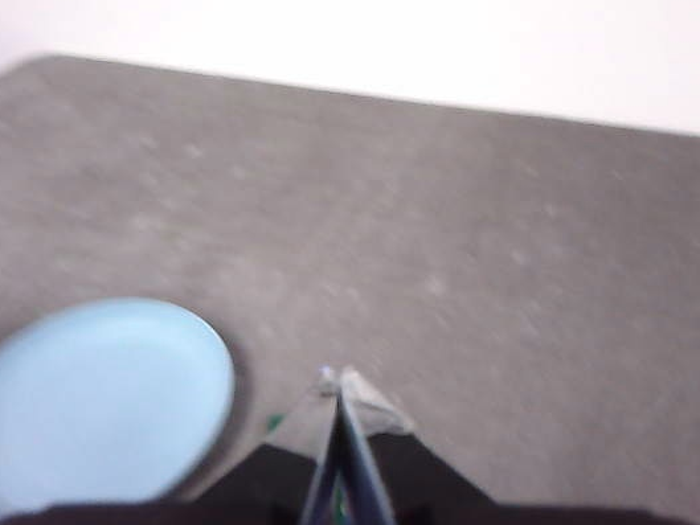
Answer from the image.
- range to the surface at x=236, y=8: 80.4 centimeters.
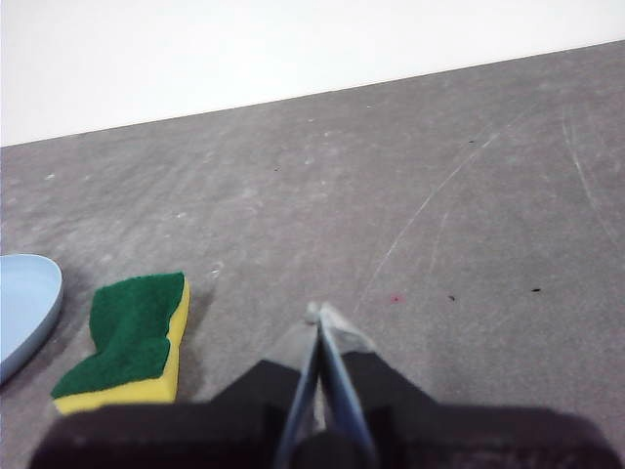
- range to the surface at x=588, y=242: 31.6 centimeters.
